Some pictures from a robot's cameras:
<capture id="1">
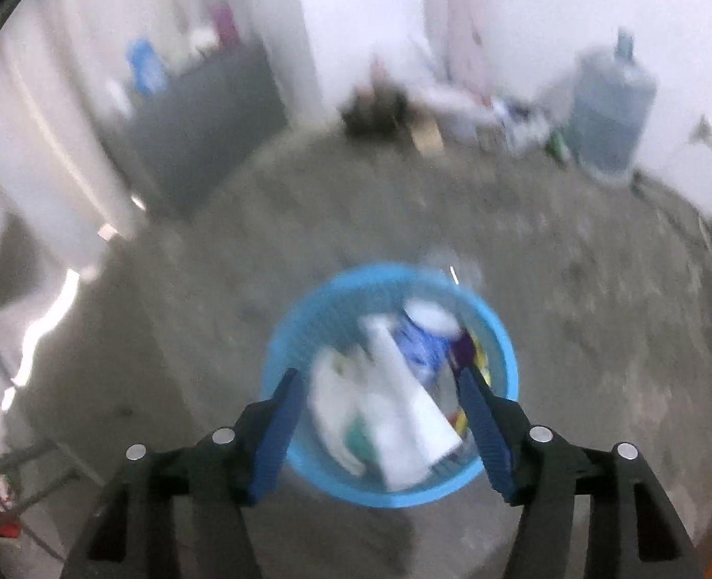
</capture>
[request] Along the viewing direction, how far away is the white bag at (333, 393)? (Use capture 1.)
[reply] Roughly 327 mm.
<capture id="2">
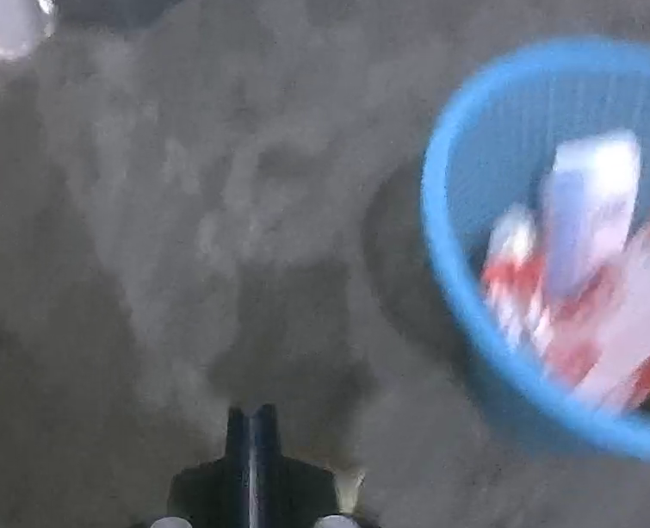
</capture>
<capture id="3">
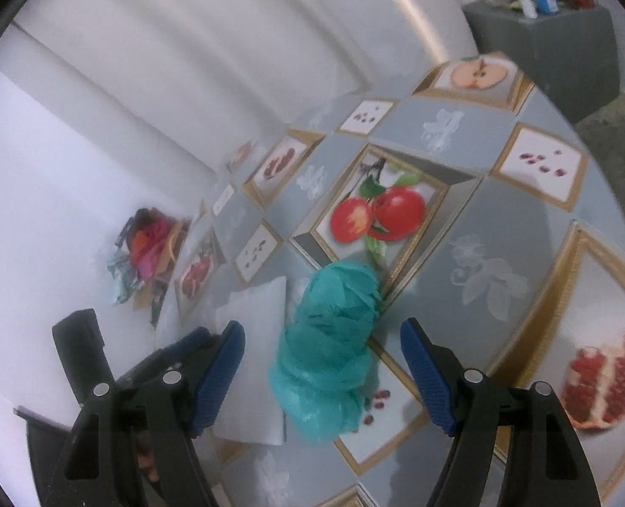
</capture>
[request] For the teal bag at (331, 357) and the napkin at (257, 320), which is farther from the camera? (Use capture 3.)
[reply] The napkin.
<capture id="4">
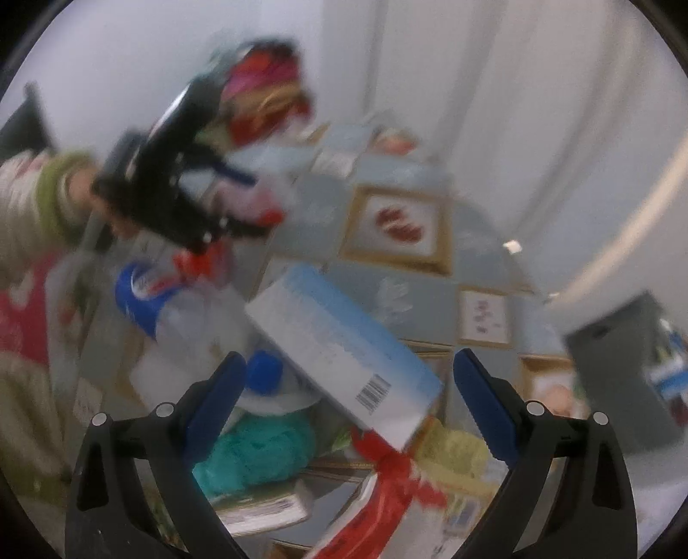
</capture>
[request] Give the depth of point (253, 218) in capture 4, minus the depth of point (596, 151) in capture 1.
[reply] -354 mm.
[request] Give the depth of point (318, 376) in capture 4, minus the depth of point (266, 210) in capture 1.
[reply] -588 mm.
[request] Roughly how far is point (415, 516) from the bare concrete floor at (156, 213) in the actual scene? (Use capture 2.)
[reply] Roughly 413 mm.
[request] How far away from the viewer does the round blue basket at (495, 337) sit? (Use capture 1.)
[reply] Roughly 268 mm.
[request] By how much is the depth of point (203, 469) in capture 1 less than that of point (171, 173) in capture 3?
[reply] 1034 mm.
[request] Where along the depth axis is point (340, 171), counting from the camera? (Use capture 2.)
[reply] Roughly 561 mm.
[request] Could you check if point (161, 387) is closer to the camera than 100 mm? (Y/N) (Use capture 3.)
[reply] Y.
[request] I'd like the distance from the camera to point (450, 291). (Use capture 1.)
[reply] Roughly 310 mm.
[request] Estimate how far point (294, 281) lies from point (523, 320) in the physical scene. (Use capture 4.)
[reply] Roughly 303 mm.
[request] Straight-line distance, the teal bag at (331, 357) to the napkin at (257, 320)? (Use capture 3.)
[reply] Roughly 128 mm.
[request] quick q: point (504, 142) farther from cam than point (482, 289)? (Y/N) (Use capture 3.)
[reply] Y.
